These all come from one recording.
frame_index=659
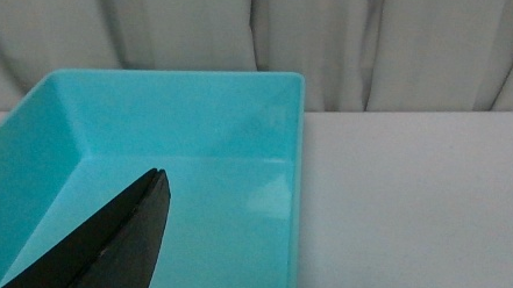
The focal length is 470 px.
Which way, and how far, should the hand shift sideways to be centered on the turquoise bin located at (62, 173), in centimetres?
24.3 cm to the left
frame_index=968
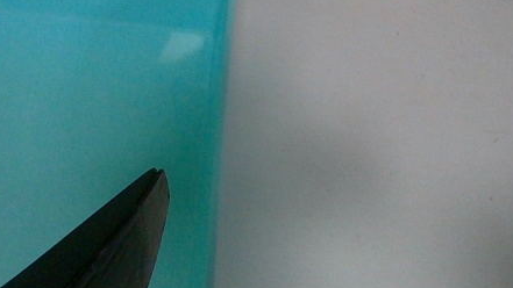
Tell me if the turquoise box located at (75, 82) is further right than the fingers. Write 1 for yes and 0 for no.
0
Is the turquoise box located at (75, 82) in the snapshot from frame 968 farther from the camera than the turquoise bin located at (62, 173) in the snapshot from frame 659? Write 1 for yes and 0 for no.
0
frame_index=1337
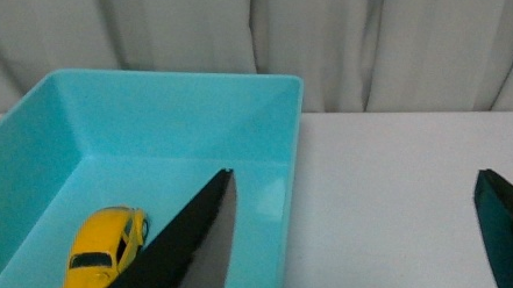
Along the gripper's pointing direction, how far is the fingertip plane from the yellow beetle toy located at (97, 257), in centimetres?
14.1 cm
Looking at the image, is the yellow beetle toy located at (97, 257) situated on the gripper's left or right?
Left
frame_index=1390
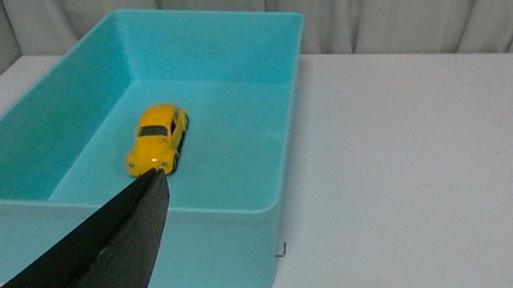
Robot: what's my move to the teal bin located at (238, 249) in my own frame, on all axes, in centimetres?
5.5 cm to the left / 19.4 cm down / 13.9 cm forward
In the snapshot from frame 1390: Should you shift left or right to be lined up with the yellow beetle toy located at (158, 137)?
Left
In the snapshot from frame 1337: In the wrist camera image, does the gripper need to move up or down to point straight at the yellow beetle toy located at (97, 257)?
Down
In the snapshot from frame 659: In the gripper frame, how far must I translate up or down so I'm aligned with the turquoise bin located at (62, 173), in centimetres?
23.5 cm down
